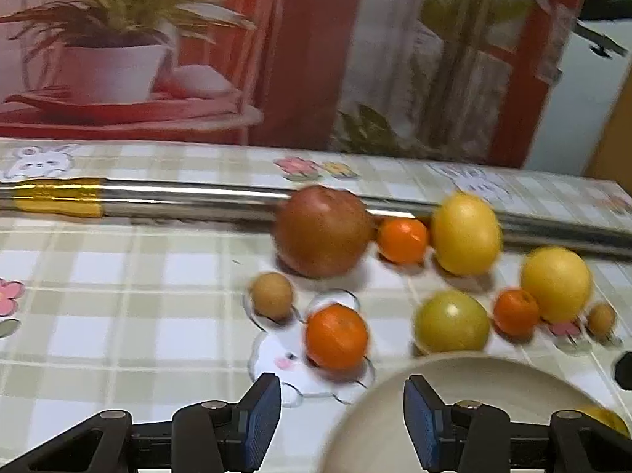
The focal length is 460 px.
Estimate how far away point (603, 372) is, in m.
0.281
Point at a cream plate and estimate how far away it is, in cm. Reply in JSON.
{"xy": [371, 443], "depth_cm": 20.2}
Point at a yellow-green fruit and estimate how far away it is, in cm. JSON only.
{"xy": [466, 232], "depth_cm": 30.6}
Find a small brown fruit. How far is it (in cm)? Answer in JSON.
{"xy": [271, 293], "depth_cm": 25.5}
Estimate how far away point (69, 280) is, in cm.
25.1
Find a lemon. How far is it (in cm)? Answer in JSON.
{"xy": [555, 277], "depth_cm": 29.0}
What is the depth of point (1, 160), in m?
0.338
